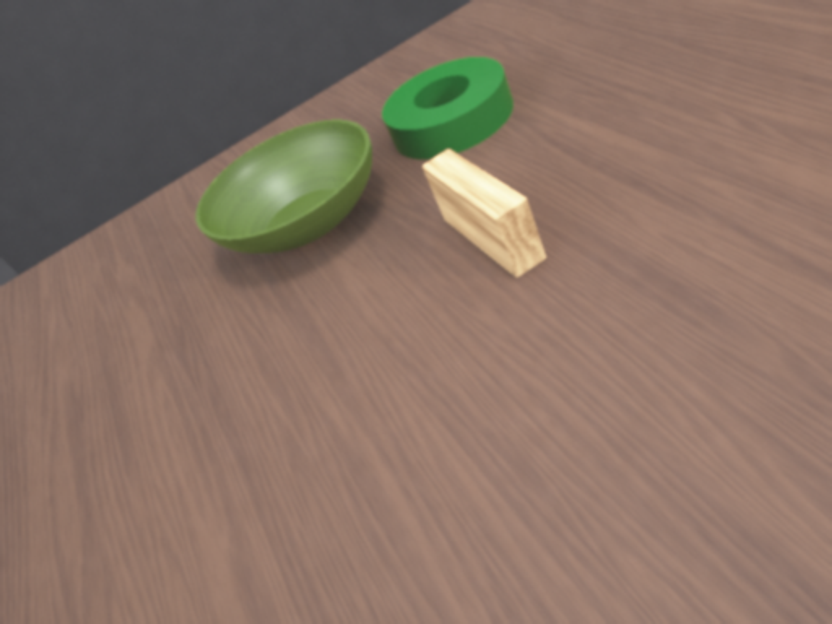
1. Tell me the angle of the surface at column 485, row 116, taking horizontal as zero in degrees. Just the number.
90
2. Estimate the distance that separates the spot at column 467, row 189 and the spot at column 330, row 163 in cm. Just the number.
12.8
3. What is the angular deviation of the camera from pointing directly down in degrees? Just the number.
51
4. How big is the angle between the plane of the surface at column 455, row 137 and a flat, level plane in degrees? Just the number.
90
